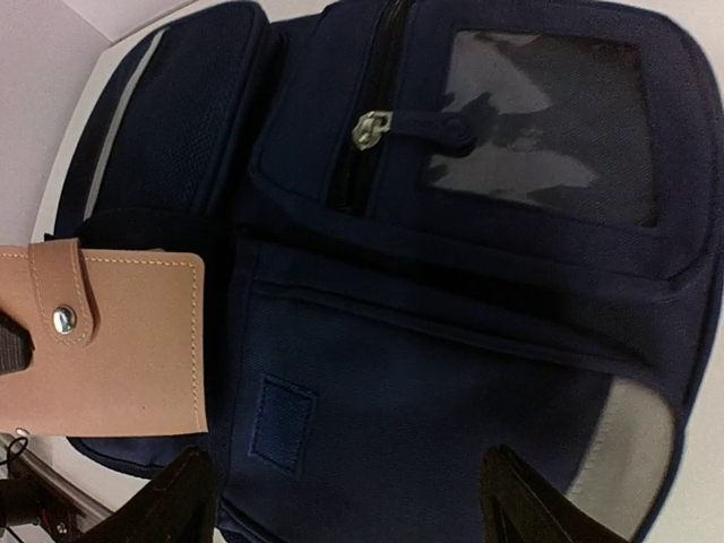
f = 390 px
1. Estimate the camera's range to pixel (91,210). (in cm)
~18.4 cm
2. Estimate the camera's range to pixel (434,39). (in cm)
~13.9 cm
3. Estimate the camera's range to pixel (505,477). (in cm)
~7.8 cm
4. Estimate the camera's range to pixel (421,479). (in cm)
~11.3 cm
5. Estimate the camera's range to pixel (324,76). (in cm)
~14.4 cm
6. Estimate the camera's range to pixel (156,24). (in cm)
~52.1 cm
